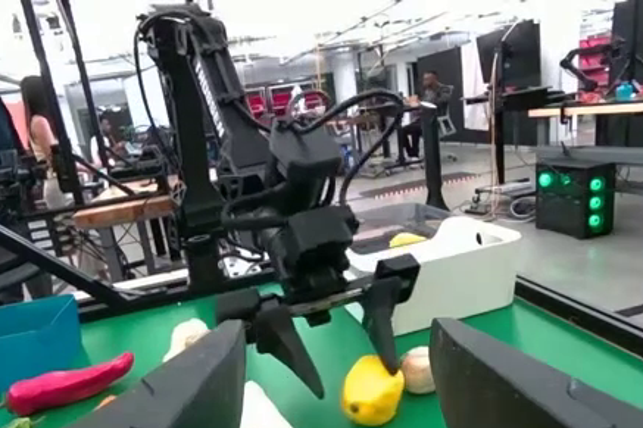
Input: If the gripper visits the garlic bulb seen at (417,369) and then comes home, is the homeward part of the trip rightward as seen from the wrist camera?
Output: no
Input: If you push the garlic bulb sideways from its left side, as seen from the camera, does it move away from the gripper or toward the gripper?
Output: away from the gripper
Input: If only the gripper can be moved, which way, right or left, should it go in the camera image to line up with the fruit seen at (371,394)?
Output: right
